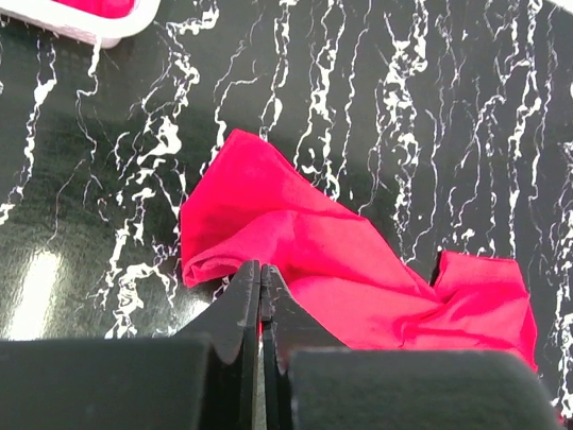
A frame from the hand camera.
Query: Find the distance between the shirt at (330,257) and the camera. Answer in cm. Answer in JSON.
Result: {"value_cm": 44.3}
Query: Farther one, the basket at (85,26) or point (153,40)? Answer in JSON.
Result: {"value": "point (153,40)"}
Query: How far away does point (187,156) sit from the point where this was shot, in cm? Answer in JSON.
Result: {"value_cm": 43.3}
